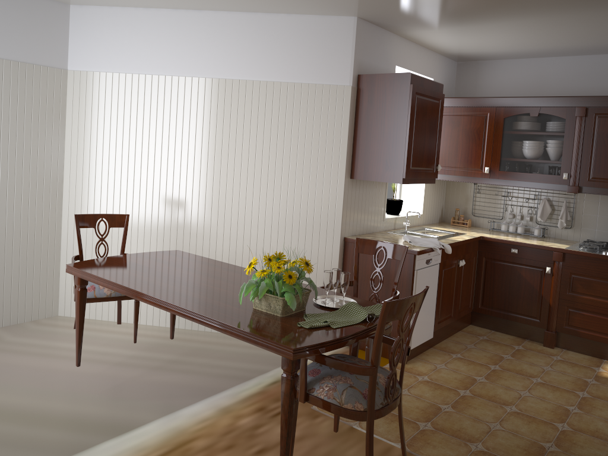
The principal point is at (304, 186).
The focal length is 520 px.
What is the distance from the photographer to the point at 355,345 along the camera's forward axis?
7.56 feet

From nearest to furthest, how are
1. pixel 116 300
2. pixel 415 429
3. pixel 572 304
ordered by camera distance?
pixel 415 429 → pixel 116 300 → pixel 572 304

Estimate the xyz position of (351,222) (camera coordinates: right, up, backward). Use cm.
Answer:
(37, -28, -404)

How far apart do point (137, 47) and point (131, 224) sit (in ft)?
4.48

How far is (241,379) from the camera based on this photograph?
3.28 metres

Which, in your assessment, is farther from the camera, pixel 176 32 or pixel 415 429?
pixel 176 32

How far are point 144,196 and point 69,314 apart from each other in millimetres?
1146

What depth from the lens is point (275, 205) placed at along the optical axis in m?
3.97

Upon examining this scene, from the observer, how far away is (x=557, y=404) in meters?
3.22

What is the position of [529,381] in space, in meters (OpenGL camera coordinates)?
(1.51, -1.31, -3.53)

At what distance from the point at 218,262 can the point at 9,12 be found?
2.40 metres

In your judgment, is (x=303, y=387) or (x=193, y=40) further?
(x=193, y=40)

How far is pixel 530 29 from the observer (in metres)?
3.85

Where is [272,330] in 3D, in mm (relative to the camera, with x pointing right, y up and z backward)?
(-120, -545, -1980)

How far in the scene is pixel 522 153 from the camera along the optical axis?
4485 millimetres

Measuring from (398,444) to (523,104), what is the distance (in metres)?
3.06

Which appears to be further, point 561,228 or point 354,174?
point 561,228

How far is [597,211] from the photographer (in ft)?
14.9

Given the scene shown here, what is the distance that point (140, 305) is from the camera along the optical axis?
4.13 meters

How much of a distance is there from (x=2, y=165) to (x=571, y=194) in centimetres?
464

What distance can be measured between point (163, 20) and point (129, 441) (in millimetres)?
2894

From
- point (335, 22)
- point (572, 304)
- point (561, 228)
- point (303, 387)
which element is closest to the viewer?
point (303, 387)

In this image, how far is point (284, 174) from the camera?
3947mm
